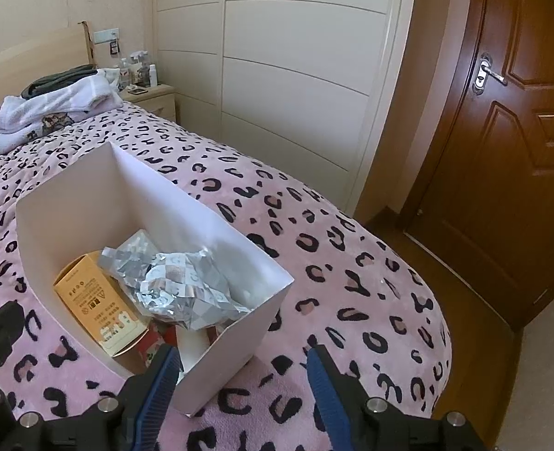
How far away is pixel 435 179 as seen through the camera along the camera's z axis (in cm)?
117.6

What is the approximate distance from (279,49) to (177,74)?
85.3 cm

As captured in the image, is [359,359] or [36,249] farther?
[359,359]

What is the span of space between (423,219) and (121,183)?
4.549ft

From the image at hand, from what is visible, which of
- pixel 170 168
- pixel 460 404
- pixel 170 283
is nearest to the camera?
pixel 170 283

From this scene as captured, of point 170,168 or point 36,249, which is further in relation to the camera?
point 170,168

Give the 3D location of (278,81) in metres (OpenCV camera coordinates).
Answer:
(0.023, -0.590, 1.052)

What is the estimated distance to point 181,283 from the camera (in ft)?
0.502

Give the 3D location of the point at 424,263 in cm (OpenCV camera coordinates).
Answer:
(75.4, 16.3, 128.9)

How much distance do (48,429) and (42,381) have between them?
10.39 inches

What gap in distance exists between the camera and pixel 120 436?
51 millimetres

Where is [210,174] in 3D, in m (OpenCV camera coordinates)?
(-0.116, -0.094, 0.495)

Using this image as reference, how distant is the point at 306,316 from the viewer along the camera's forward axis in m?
0.330

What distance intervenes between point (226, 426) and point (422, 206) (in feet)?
4.434

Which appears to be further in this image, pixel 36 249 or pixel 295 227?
pixel 295 227

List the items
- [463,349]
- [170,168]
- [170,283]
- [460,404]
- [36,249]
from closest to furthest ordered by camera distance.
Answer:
[170,283] < [36,249] < [170,168] < [460,404] < [463,349]

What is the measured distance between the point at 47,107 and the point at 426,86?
1.422 m

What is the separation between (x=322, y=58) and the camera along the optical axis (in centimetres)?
87.4

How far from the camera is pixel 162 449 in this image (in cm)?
18.6

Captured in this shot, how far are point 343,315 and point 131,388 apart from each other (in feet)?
1.009

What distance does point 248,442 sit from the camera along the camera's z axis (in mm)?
209

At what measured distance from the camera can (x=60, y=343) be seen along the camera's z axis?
0.229 meters

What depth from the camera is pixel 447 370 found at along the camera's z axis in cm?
33.8
